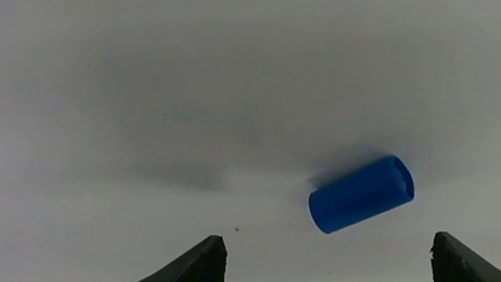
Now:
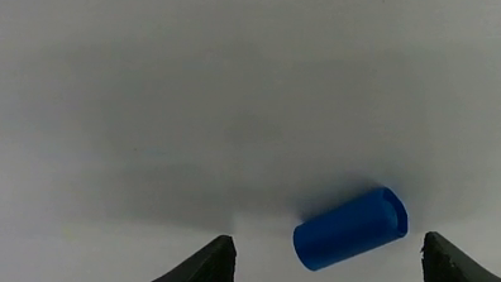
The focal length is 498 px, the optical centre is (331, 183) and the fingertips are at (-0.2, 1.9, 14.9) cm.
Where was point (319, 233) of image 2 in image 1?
[333, 199]
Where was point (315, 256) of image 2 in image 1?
[330, 219]
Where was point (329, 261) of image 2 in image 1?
[343, 223]
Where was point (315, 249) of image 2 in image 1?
[330, 213]
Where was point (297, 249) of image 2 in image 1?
[313, 214]
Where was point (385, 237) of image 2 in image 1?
[395, 200]
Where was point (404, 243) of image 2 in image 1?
[411, 207]
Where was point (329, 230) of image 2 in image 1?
[342, 196]
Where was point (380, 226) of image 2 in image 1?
[390, 192]
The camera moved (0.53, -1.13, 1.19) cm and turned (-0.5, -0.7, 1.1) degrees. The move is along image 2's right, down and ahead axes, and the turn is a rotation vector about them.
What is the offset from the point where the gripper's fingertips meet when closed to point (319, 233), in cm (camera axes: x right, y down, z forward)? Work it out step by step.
Match in image 1: (333, 199)
Lens distortion: small
With the camera's turn undone = (333, 199) rotated by (0.5, 0.7, -1.1) degrees = (339, 195)
Shift in y = 195 - 233 = -38 px
Pixels from centre = 195 - 183 = 12 px
Depth = (focal length × move down - pixels from centre × move ahead) / shift = (498 × (-1.13) - 12 × 1.19) / (-38) = (-562.74 - 14.28) / (-38) = -577.02 / (-38) = 15.2 cm
Right of the camera = (x - centre x) × depth / focal length = (319 - 331) × 15.2 / 498 = -0.4 cm
Down from the camera = (y - centre y) × depth / focal length = (233 - 183) × 15.2 / 498 = 1.5 cm
Offset = (right, down, depth) - fingertips = (-0.4, 1.5, 15.2) - (-0.2, 1.9, 14.9) = (-0.2, -0.4, 0.3) cm
Between the fingers? yes
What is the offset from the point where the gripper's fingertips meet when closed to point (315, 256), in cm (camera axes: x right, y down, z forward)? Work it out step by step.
Match in image 1: (330, 219)
Lens distortion: small
With the camera's turn undone = (330, 219) rotated by (0.5, 0.7, -1.1) degrees = (337, 215)
Shift in y = 215 - 256 = -41 px
Pixels from centre = 215 - 183 = 32 px
Depth = (focal length × move down - pixels from centre × move ahead) / shift = (498 × (-1.13) - 32 × 1.19) / (-41) = (-562.74 - 38.08) / (-41) = -600.82 / (-41) = 14.7 cm
Right of the camera = (x - centre x) × depth / focal length = (315 - 331) × 14.7 / 498 = -0.5 cm
Down from the camera = (y - centre y) × depth / focal length = (256 - 183) × 14.7 / 498 = 2.2 cm
Offset = (right, down, depth) - fingertips = (-0.5, 2.2, 14.7) - (-0.2, 1.9, 14.9) = (-0.3, 0.3, -0.2) cm
Between the fingers? yes
